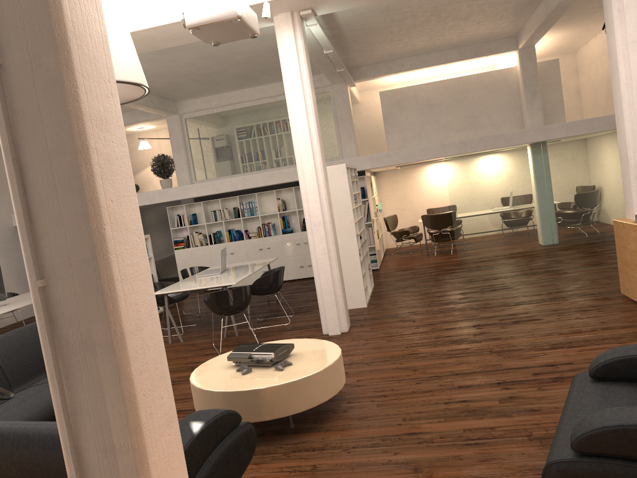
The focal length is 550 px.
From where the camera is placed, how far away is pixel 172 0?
7877 mm

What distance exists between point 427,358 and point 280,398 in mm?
2495

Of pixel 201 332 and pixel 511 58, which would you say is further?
pixel 511 58

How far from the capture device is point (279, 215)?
14.8m

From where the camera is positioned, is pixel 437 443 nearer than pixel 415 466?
No

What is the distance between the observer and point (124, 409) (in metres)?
2.40

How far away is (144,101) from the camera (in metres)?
13.4

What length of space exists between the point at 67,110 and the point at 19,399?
4.70 metres

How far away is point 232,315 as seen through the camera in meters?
8.83

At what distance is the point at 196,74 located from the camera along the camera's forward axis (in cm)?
1257

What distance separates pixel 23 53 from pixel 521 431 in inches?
177

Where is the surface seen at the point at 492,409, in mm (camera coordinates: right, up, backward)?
(1642, -1601, -5192)

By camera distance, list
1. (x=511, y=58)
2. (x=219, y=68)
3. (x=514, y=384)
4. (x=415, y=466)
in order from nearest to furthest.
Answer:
(x=415, y=466), (x=514, y=384), (x=219, y=68), (x=511, y=58)

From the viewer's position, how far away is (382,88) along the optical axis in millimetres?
18274

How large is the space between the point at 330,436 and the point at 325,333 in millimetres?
3678

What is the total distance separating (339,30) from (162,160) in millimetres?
7849

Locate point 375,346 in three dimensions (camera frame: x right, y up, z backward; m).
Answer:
(0.80, -1.51, -7.77)

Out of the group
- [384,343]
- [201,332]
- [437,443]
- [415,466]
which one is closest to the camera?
[415,466]

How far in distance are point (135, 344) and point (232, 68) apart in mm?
11054

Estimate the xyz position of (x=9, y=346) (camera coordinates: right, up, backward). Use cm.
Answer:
(-377, -131, -671)

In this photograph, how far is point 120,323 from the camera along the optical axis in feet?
7.87

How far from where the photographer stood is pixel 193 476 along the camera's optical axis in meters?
3.62

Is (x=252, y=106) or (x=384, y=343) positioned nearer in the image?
(x=384, y=343)
